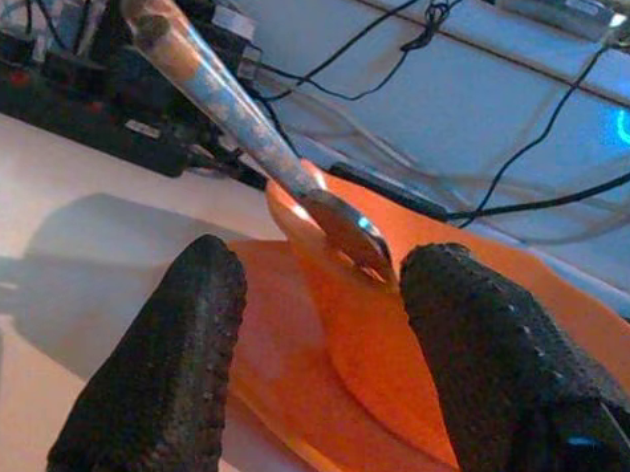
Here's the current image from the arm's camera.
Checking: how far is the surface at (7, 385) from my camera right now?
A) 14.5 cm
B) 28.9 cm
A) 14.5 cm

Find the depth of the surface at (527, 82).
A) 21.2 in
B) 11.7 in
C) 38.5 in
A) 21.2 in

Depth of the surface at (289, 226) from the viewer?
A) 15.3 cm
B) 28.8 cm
A) 15.3 cm

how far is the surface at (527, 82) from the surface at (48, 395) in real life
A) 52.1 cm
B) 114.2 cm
A) 52.1 cm

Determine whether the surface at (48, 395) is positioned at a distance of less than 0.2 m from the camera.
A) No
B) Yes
B) Yes

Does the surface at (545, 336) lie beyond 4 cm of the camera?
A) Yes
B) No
A) Yes

